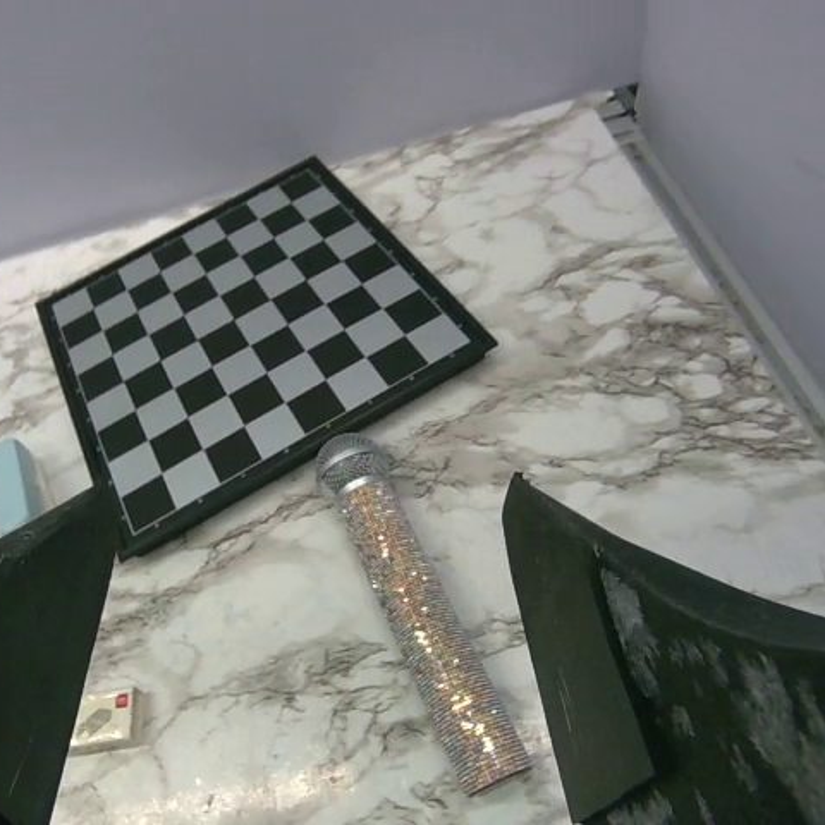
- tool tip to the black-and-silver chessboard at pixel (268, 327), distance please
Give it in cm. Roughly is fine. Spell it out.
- Forty-three centimetres
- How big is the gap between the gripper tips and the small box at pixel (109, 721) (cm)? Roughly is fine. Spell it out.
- Thirty-four centimetres
